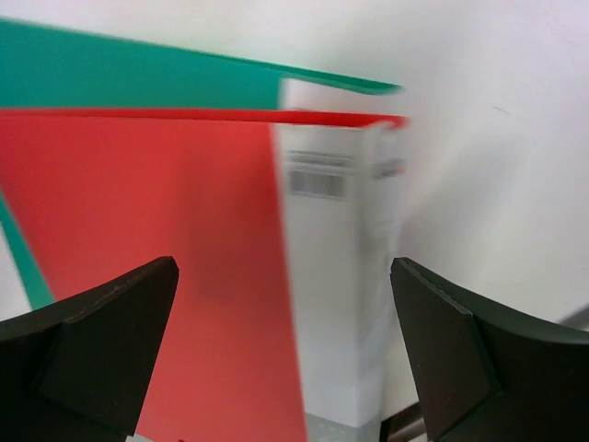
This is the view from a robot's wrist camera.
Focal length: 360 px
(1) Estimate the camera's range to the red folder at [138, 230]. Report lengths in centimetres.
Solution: 20.6 cm
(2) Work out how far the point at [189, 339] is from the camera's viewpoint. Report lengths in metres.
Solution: 0.243 m
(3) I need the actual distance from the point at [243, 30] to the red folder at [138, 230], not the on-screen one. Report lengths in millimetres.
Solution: 122 mm
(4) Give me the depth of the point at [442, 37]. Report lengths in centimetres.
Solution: 13.8 cm
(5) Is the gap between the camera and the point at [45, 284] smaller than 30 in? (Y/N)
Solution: Y
